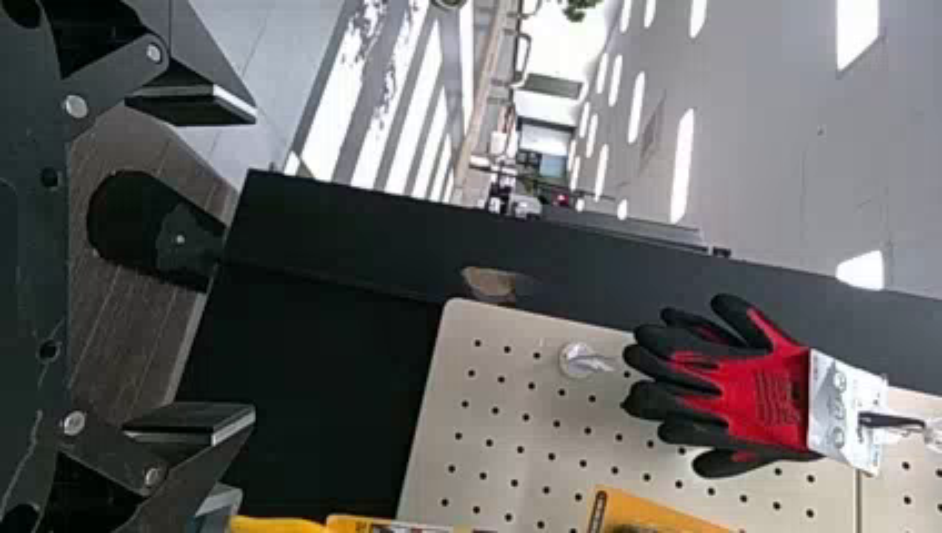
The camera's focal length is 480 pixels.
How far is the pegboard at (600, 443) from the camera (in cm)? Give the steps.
Actual span ~ 39.3 cm
Endpoints: (424, 408), (855, 494)
Apparent span = sqrt((855 - 424)**2 + (494 - 408)**2) = 439 px
Distance = focal length * actual span / apparent span = 480 * 39.3 / 439 = 43.0 cm
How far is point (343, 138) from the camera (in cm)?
262.1
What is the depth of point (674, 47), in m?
4.384
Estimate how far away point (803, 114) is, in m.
2.488
